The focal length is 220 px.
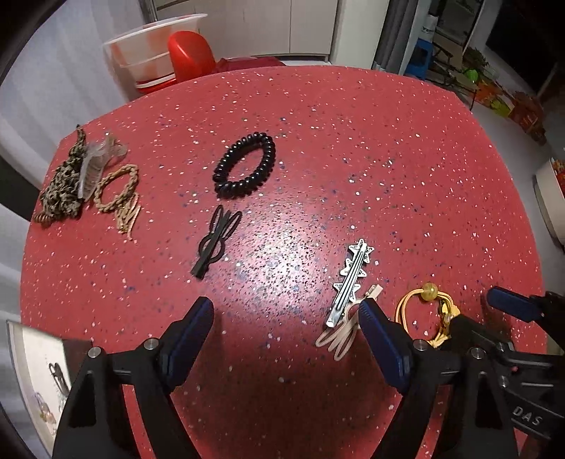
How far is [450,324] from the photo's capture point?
11.8 cm

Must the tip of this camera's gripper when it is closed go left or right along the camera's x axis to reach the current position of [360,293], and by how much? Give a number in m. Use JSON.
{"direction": "right", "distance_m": 0.051}

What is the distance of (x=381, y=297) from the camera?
13.7 cm

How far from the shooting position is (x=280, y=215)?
0.510 ft

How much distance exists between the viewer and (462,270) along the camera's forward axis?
0.466 feet

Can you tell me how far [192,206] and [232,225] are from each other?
0.038m

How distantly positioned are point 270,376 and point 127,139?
283 millimetres

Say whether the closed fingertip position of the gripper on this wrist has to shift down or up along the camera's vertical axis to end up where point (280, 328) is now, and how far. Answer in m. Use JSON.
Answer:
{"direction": "down", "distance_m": 0.020}

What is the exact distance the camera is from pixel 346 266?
0.470ft

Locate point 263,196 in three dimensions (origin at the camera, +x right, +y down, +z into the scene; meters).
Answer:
(-0.016, -0.034, 0.160)

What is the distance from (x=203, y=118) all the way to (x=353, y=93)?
0.178 m

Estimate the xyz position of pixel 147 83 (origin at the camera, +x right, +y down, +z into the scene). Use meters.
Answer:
(-0.588, -0.680, 0.610)

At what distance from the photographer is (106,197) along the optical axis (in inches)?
6.34

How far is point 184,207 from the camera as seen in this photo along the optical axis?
0.517ft

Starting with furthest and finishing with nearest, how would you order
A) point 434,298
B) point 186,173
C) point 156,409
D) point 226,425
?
point 186,173 → point 434,298 → point 226,425 → point 156,409

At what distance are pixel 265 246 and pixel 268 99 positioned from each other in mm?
170

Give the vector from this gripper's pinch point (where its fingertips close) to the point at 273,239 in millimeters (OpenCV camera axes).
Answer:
(-7, -36, 19)

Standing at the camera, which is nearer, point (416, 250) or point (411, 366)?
point (411, 366)

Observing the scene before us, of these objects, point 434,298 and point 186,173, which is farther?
point 186,173

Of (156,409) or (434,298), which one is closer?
(156,409)

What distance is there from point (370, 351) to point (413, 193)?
0.441ft

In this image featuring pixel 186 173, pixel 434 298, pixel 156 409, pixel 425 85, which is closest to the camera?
pixel 156 409

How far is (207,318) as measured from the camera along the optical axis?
0.106 m

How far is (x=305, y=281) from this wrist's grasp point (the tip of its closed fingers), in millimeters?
19

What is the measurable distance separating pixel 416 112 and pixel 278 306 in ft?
0.918

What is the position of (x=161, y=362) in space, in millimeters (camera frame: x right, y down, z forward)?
(-47, 46, 64)

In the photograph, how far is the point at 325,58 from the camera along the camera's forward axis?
1137mm
